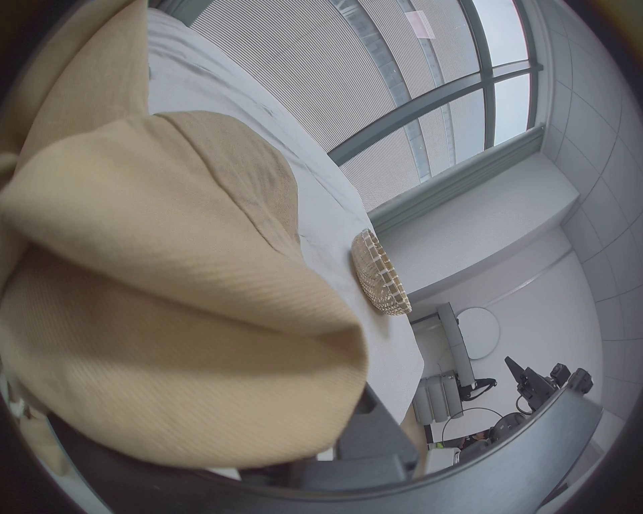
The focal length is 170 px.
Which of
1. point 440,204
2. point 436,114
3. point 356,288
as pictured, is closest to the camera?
point 356,288

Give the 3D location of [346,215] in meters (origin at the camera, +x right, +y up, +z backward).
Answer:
(0.105, 0.169, -0.685)

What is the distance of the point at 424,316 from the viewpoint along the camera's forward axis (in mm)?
1991

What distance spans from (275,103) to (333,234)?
792 mm

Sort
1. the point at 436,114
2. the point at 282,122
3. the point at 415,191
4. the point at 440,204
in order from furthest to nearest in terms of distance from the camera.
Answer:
1. the point at 440,204
2. the point at 415,191
3. the point at 436,114
4. the point at 282,122

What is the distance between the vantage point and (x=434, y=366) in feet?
5.617

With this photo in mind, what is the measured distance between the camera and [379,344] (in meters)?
0.373

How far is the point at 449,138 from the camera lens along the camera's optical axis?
3.705 ft

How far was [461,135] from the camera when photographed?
43.30 inches

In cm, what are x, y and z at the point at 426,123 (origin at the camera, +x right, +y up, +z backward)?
(83.3, 105.4, -102.1)

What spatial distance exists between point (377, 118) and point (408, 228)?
1.194 m

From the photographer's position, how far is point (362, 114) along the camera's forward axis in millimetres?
1044

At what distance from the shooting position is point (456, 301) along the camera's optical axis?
1.823m

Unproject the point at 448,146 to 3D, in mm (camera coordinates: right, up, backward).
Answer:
(1172, 1017, -1199)

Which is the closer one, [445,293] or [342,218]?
[342,218]

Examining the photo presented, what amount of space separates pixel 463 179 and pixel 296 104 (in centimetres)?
174.0

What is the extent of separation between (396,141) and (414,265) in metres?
1.215

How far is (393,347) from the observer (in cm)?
44.8

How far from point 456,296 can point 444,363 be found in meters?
0.860

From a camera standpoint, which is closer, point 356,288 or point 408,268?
point 356,288

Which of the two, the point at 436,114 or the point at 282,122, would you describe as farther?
the point at 436,114

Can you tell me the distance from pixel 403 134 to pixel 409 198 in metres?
0.627

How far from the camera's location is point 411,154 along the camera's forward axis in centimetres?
125.8
